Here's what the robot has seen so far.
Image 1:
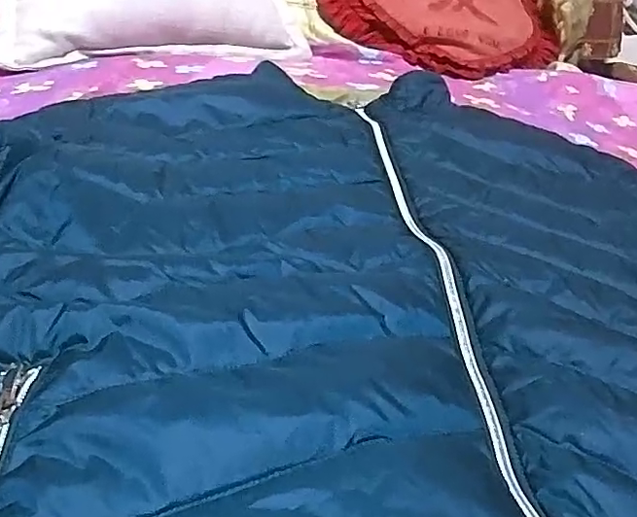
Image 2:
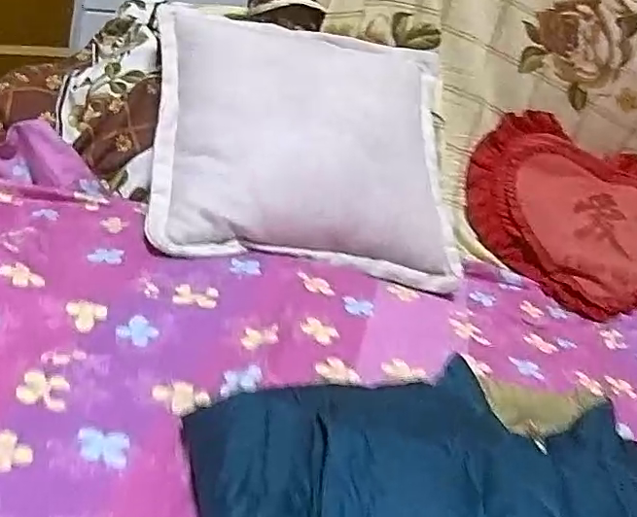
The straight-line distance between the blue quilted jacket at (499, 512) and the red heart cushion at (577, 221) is 751 millimeters.
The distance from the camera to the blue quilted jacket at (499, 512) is 320 millimeters.
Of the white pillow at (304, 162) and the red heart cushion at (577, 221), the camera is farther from the red heart cushion.
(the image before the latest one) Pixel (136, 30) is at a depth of 718 millimeters.
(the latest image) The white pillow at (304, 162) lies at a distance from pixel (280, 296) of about 190 millimeters.
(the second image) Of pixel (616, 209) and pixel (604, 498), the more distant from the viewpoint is pixel (616, 209).
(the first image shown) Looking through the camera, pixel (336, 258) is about 283 millimeters away.
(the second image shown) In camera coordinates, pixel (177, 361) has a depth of 485 millimeters.
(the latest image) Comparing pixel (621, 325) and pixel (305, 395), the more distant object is pixel (621, 325).
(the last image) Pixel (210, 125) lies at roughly 722 millimeters from the camera.
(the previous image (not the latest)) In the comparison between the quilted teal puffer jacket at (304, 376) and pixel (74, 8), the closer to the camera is the quilted teal puffer jacket at (304, 376).
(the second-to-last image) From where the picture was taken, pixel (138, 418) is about 164 millimeters away.
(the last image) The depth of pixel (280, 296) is 623 millimeters.
